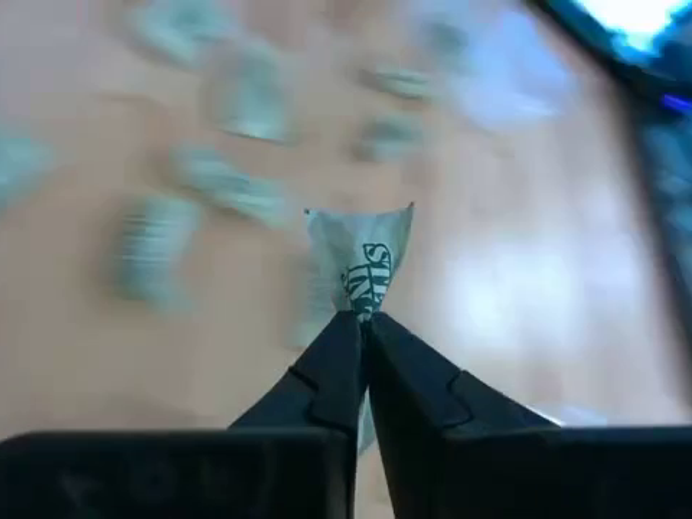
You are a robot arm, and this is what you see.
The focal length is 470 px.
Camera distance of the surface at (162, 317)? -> Around 18.0cm.
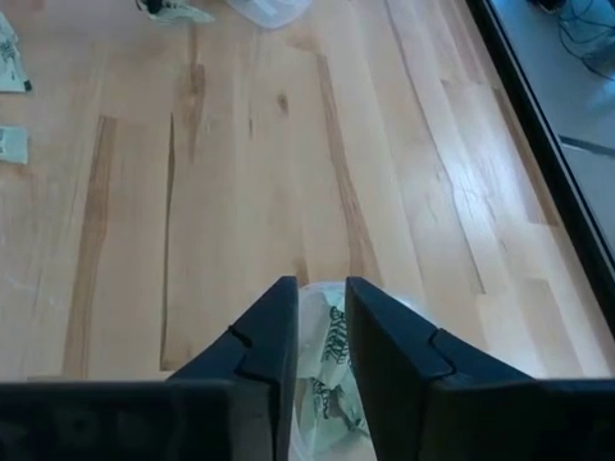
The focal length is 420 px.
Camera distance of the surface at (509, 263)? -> Around 34.1cm.
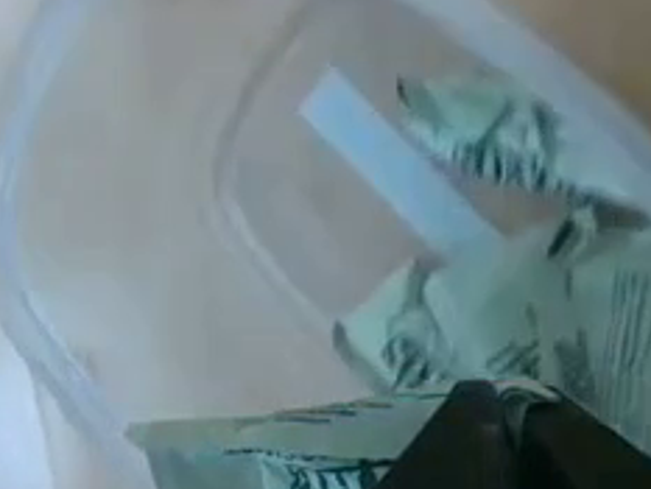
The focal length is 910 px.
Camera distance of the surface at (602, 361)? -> Around 14.3cm.
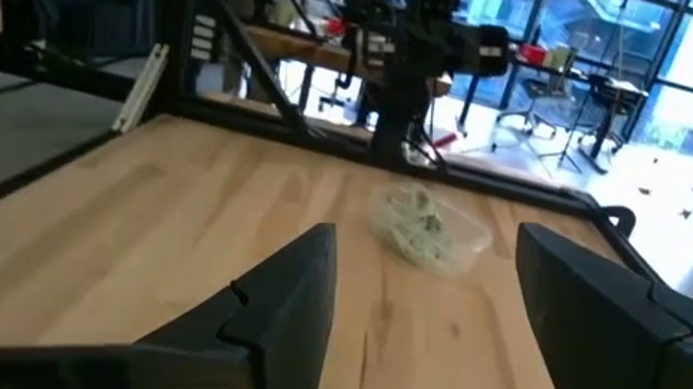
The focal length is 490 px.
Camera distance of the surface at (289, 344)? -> Around 7.3cm.
